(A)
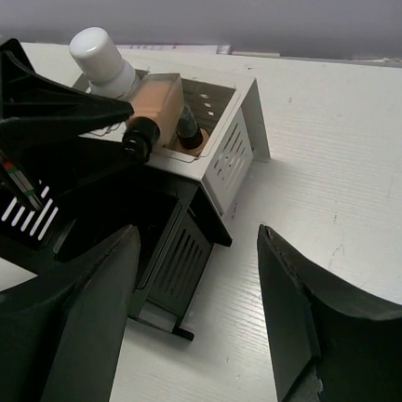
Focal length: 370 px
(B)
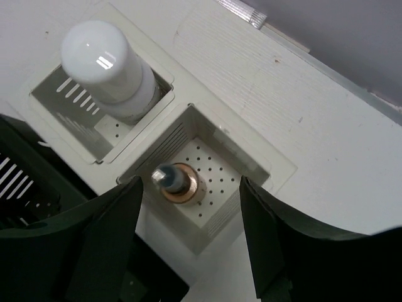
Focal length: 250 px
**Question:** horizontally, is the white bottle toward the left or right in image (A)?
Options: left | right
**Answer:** left

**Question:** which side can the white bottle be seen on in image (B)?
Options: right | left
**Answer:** left

